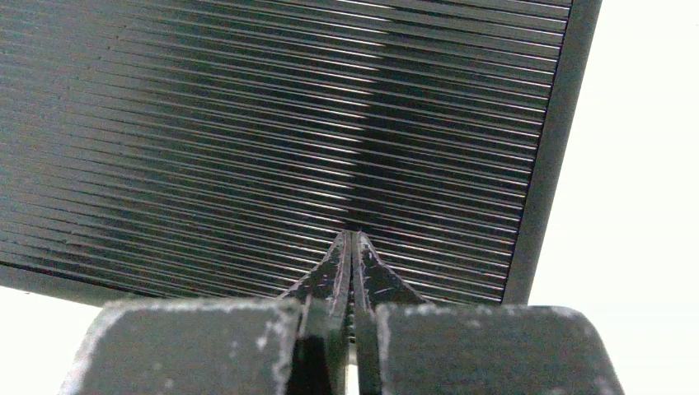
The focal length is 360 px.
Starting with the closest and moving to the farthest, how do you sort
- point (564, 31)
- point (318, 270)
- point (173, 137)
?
1. point (318, 270)
2. point (564, 31)
3. point (173, 137)

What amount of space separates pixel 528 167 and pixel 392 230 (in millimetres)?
84

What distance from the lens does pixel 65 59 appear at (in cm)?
21.4

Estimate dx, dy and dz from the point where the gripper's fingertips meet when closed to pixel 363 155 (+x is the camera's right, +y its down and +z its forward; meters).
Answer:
(0.007, -0.042, 0.056)

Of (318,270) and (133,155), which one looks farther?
(133,155)

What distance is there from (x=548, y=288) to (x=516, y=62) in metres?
0.132

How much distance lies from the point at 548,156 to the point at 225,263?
0.200 m

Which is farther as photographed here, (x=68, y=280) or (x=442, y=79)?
(x=68, y=280)

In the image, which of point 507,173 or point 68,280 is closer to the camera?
point 507,173

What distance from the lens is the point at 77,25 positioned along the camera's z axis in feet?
0.695

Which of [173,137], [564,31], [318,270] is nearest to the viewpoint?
[318,270]

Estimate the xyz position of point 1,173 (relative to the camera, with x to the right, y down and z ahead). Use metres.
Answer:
(-0.225, -0.016, 0.225)

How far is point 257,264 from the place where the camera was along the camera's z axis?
217 millimetres

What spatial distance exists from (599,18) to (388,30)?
115 mm

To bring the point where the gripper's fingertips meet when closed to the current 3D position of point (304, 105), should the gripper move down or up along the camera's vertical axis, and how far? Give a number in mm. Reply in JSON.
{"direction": "up", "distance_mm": 71}

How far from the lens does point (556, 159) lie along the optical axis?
0.649 ft

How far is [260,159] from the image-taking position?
0.690 ft

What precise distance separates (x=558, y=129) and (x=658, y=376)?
0.160m

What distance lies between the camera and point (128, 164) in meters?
0.217

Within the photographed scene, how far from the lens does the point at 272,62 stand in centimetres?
20.4

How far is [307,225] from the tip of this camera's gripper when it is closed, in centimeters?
6.8

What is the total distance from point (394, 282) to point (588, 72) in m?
0.183

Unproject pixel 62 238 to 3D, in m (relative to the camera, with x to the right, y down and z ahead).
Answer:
(-0.188, 0.026, 0.227)

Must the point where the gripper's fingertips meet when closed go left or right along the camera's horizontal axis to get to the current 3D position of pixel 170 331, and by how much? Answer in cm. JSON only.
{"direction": "left", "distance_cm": 1.6}

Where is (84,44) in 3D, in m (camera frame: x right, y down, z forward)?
(-0.162, -0.093, 0.212)

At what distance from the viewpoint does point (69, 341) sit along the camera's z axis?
0.233 meters

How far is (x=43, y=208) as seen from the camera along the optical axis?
0.740 feet
